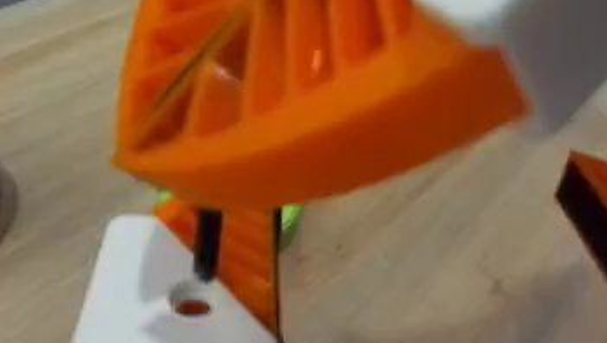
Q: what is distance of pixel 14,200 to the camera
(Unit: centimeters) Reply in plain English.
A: From where the picture was taken, pixel 14,200 is about 41.0 centimeters away.
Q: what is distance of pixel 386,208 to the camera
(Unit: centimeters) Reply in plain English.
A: From where the picture was taken, pixel 386,208 is about 42.8 centimeters away.
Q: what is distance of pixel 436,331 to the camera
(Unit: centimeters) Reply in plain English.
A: From where the picture was taken, pixel 436,331 is about 35.6 centimeters away.
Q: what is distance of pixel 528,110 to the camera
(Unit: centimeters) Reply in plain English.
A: From where the picture was taken, pixel 528,110 is about 9.8 centimeters away.
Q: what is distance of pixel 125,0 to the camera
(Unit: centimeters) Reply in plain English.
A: From where the picture was taken, pixel 125,0 is about 64.7 centimeters away.
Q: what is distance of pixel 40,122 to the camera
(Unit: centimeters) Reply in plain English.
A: From where the picture was taken, pixel 40,122 is about 47.7 centimeters away.
